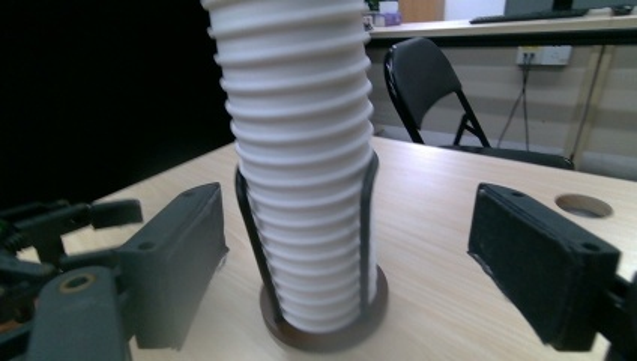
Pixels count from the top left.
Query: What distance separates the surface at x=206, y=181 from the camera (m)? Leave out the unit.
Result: 0.51
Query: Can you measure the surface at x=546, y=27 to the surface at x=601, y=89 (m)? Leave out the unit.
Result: 0.32
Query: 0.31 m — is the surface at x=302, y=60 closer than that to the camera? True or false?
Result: true
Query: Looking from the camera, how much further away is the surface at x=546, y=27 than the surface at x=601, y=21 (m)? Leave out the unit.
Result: 0.21
